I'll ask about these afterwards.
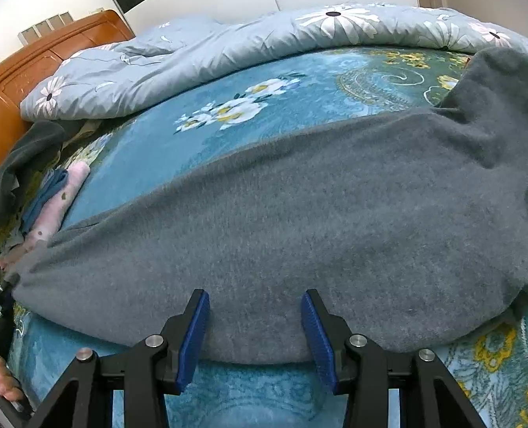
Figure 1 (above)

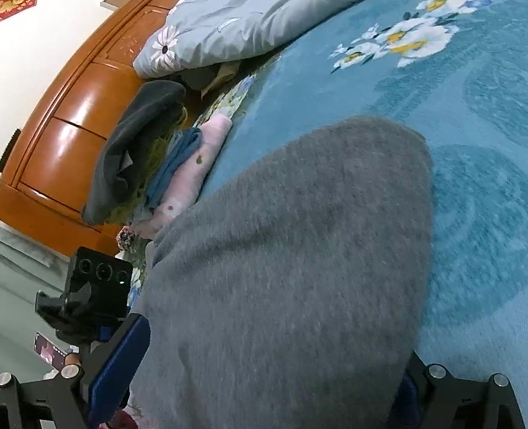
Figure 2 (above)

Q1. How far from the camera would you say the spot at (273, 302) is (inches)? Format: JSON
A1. {"estimate_in": 3.8}

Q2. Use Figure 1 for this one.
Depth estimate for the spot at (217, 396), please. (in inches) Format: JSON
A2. {"estimate_in": 4.5}

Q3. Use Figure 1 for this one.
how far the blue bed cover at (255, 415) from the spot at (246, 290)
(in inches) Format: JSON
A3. {"estimate_in": 3.1}

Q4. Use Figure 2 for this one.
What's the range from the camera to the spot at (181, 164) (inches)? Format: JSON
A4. {"estimate_in": 16.5}

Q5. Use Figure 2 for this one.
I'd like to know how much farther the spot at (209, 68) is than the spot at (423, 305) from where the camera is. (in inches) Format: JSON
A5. {"estimate_in": 24.0}

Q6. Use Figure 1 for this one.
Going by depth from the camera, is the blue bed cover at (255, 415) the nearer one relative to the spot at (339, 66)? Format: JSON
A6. {"estimate": true}

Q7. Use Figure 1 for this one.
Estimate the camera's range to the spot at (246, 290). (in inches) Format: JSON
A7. {"estimate_in": 5.5}

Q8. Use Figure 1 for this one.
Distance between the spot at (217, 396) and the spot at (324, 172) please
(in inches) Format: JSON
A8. {"estimate_in": 7.0}

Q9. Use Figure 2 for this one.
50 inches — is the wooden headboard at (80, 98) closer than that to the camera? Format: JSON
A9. {"estimate": true}

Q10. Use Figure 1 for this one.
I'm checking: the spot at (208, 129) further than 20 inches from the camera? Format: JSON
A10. {"estimate": false}

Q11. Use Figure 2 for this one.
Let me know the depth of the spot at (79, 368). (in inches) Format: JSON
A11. {"estimate_in": 2.4}

